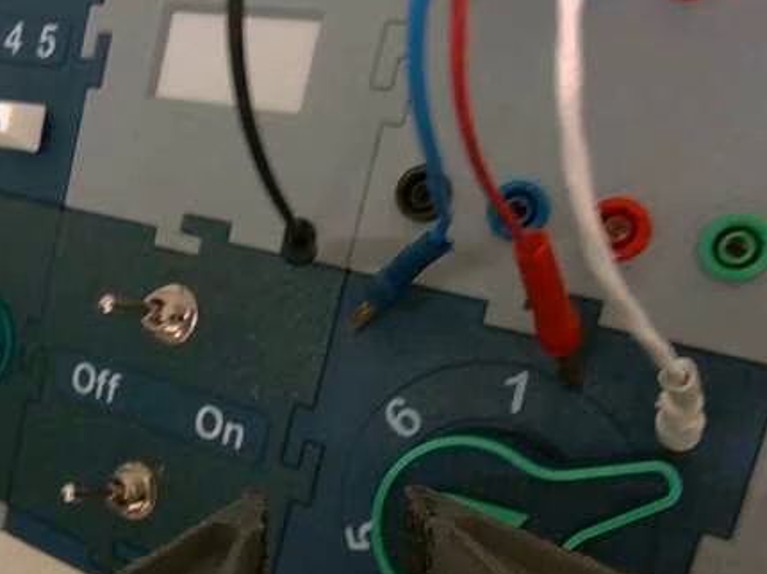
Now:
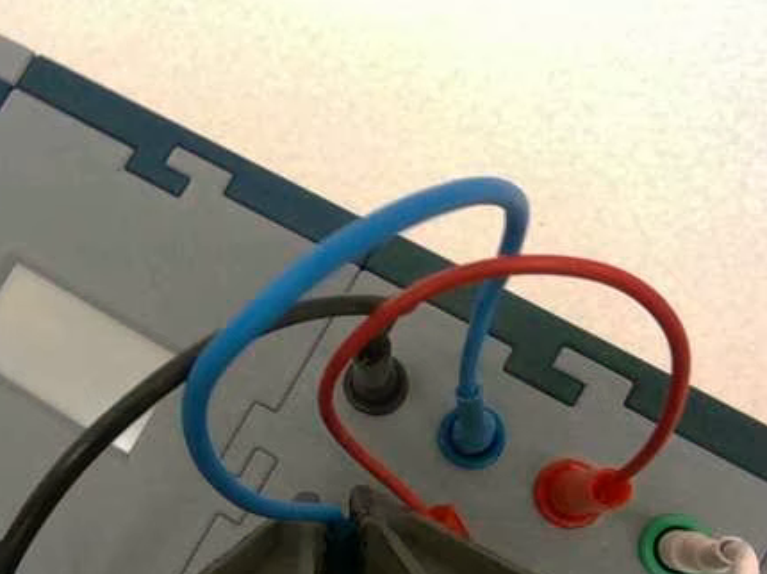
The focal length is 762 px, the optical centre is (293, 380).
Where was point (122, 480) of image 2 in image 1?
[300, 134]
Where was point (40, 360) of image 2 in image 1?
[212, 74]
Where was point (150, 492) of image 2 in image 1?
[325, 133]
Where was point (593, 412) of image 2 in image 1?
out of view
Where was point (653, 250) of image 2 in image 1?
out of view
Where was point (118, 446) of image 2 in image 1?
[290, 110]
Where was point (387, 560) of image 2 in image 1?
on the gripper
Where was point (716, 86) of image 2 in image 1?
out of view
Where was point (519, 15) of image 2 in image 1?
out of view
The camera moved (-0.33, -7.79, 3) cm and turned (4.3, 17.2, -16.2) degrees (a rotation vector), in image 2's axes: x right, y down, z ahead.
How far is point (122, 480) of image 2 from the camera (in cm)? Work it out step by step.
In image 1: (300, 134)
Lens distortion: small
Corrected for the turn = (300, 134) rotated by (-4.3, -17.2, 16.2) degrees = (133, 168)
Disparity in y = 168 - 480 = -312 px
Pixels from centre = 168 - 380 = -212 px
Depth = (focal length × move down - pixels from centre × move ahead) / disparity = (762 × (-7.79) - (-212) × 3) / (-312) = (-5935.98 - (-636)) / (-312) = -5299.98 / (-312) = 17.0 cm
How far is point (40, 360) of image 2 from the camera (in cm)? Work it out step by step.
In image 1: (212, 74)
Lens distortion: small
Corrected for the turn = (212, 74) rotated by (-4.3, -17.2, 16.2) degrees = (62, 78)
Disparity in y = 78 - 360 = -282 px
Pixels from centre = 78 - 380 = -302 px
Depth = (focal length × move down - pixels from centre × move ahead) / disparity = (762 × (-7.79) - (-302) × 3) / (-282) = (-5935.98 - (-906)) / (-282) = -5029.98 / (-282) = 17.8 cm
